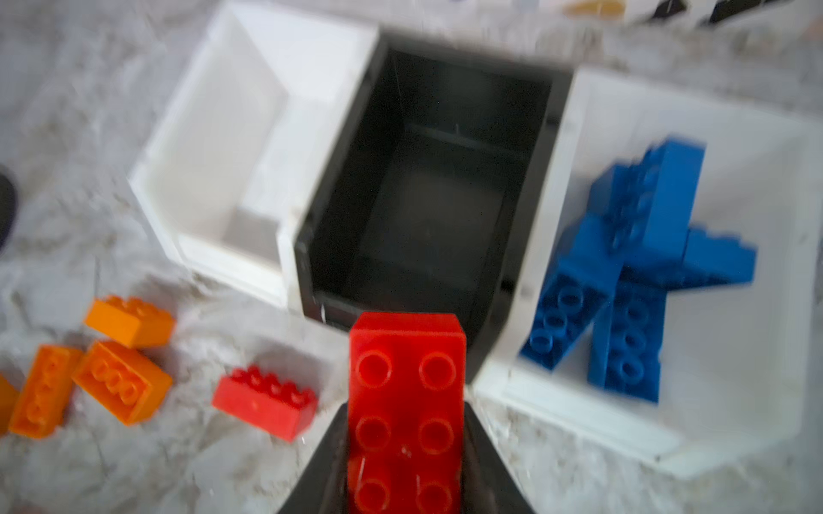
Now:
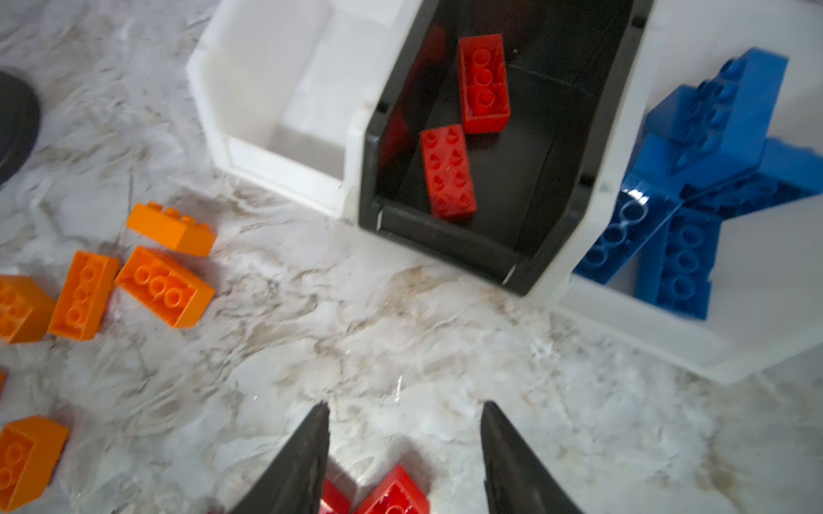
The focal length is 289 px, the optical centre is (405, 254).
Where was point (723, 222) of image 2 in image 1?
[668, 297]
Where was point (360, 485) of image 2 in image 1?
out of view
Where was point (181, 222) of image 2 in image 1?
[137, 317]
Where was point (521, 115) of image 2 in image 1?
[468, 189]
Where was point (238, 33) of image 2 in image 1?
[183, 141]
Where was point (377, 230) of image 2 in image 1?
[323, 321]
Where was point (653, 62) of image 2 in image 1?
[568, 160]
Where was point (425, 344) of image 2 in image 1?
hidden
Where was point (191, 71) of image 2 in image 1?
[135, 184]
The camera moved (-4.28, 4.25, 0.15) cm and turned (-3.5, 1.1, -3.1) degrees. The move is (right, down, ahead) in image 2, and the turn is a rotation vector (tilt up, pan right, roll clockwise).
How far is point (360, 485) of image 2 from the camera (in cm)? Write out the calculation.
Same point in image 1: out of view, so can't triangulate
Estimated depth ≈ 20.6 cm
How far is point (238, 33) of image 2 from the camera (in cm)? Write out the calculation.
Same point in image 1: (183, 141)
Lens distortion: small, but non-square pixels can throw off triangulation
Estimated depth ≈ 18.9 cm
